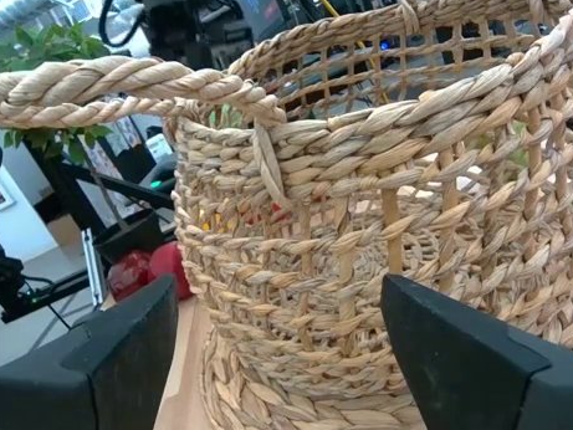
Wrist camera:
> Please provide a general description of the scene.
A woven basket made of tan, twisted plant fibre fills much of the view, with two dark gripper fingers in front of it. Behind it are red objects, a leafy green plant and assorted dark equipment in an indoor space. The view appears tilted.
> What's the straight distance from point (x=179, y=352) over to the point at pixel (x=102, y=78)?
Measured in 3D, the distance from point (x=179, y=352) to the point at pixel (x=102, y=78) is 39.4 cm.
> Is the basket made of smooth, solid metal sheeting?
No, the basket is woven from twisted, tan plant-like fibres with open gaps.
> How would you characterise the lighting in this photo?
Bright indoor lighting.
